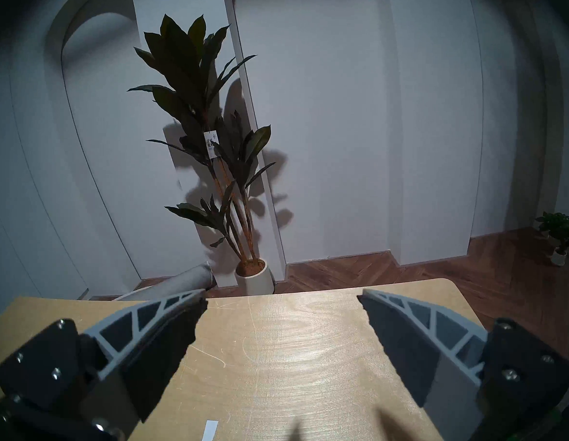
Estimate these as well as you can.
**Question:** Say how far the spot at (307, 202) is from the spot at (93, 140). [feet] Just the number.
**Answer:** 5.2

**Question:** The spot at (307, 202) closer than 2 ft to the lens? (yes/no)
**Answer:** no

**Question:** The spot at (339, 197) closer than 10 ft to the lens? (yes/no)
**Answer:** yes

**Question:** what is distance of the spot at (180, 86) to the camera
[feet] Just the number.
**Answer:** 3.0

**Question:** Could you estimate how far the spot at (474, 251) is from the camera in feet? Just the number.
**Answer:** 4.9

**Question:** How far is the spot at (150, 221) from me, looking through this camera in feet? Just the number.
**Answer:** 5.6

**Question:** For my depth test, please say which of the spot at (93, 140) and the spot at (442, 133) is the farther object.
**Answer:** spot at (93, 140)

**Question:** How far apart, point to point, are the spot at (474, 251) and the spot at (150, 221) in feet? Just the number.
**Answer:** 7.8

